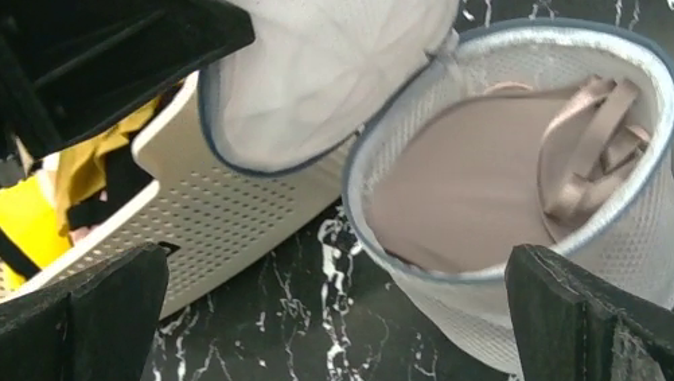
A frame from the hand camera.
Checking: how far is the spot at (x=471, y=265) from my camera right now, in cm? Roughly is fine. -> It's roughly 29 cm from the lens.
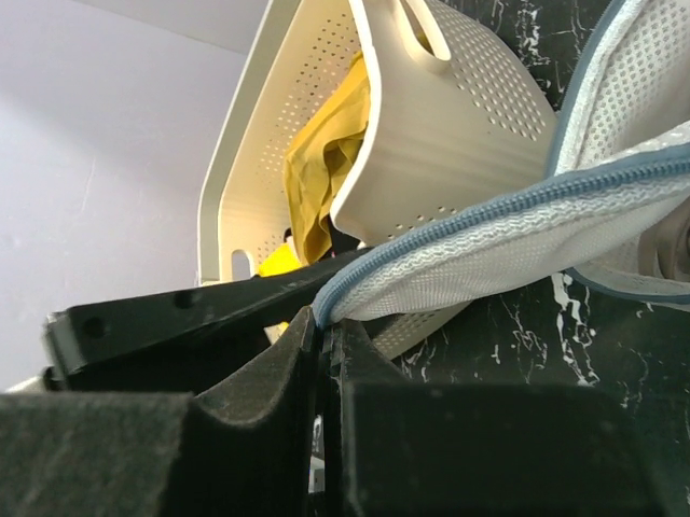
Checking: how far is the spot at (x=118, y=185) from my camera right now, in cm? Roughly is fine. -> It's roughly 79 cm from the lens.
